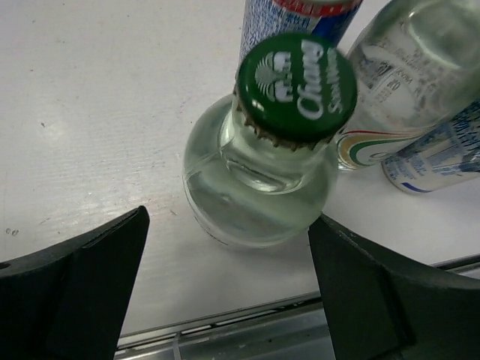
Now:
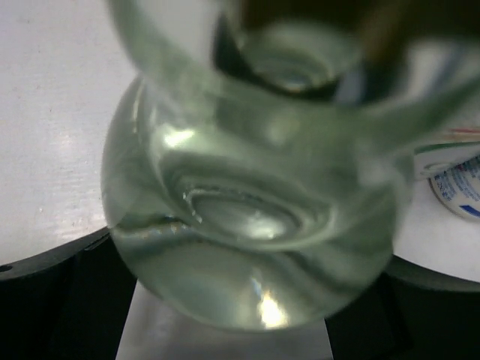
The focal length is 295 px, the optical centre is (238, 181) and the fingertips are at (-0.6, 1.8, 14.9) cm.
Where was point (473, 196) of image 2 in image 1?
[408, 175]
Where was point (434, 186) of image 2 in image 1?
[385, 169]
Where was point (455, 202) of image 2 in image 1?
[398, 181]
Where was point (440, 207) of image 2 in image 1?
[389, 184]
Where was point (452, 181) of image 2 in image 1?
[396, 165]
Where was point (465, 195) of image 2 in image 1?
[404, 175]
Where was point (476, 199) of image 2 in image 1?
[411, 177]
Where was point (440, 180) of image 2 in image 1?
[388, 165]
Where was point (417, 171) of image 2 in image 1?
[364, 159]
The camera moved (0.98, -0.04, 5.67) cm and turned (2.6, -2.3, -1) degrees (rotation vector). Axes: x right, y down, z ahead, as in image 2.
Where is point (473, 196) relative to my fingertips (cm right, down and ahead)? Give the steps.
In image 1: (408, 175)
Lens distortion: small
Without the rotation = (408, 175) rotated by (-2.6, 2.3, 1) degrees = (424, 192)
Disparity in x = 424 - 473 = -49 px
Pixels from centre = 424 - 238 = 186 px
Depth = (focal length * move right - pixels from centre * move ahead) / disparity = (295 * 0.98 - 186 * 5.67) / (-49) = (289.1 - 1054.62) / (-49) = -765.52 / (-49) = 15.6 cm
Right of the camera: about 12.6 cm
Down from the camera: about 0.8 cm
From the fingertips = (right, down, depth) - fingertips = (12.6, 0.8, 15.6) - (-0.6, 1.8, 14.9) = (13.2, -1.0, 0.7) cm
Would the fingertips close on that exact spot? no
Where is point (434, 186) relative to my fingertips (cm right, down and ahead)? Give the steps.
In image 1: (385, 169)
Lens distortion: small
Without the rotation = (385, 169) rotated by (-2.6, 2.3, 1) degrees = (400, 185)
Disparity in x = 400 - 434 = -34 px
Pixels from centre = 400 - 238 = 162 px
Depth = (focal length * move right - pixels from centre * move ahead) / disparity = (295 * 0.98 - 162 * 5.67) / (-34) = (289.1 - 918.54) / (-34) = -629.44 / (-34) = 18.5 cm
Right of the camera: about 12.5 cm
Down from the camera: about 0.3 cm
From the fingertips = (right, down, depth) - fingertips = (12.5, 0.3, 18.5) - (-0.6, 1.8, 14.9) = (13.1, -1.5, 3.6) cm
Would the fingertips close on that exact spot? no
